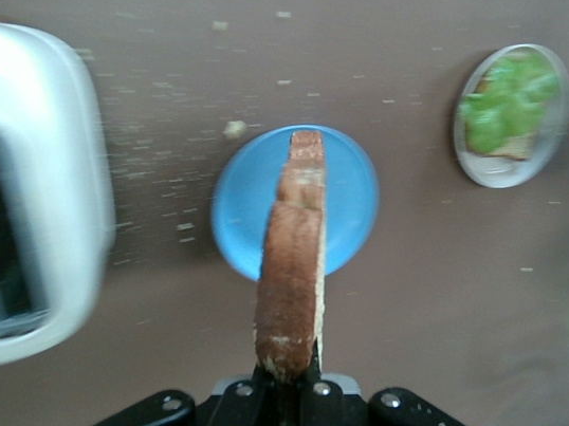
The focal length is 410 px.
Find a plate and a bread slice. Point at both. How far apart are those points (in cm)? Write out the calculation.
Plate: pixel (493, 171), depth ≈ 59.8 cm
Bread slice: pixel (290, 288), depth ≈ 12.0 cm
Difference across the image ≈ 27.6 cm
Depth difference = 59.8 − 12.0 = 47.8 cm
Total distance = √(difference across the image² + depth difference²) = √(27.6² + 47.8²) = 55.2 cm
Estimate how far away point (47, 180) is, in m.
0.251
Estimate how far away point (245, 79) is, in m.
0.434
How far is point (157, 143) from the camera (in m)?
0.419
